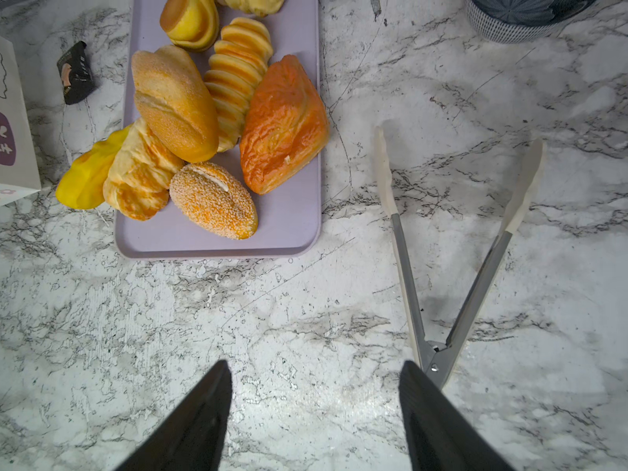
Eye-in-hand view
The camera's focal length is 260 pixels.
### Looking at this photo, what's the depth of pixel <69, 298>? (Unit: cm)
36.0

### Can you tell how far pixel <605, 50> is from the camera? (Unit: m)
0.243

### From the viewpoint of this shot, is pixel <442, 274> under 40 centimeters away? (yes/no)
yes

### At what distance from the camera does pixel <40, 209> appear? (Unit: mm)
387

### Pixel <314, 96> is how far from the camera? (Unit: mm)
270

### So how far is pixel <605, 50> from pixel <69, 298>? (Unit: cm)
66.5

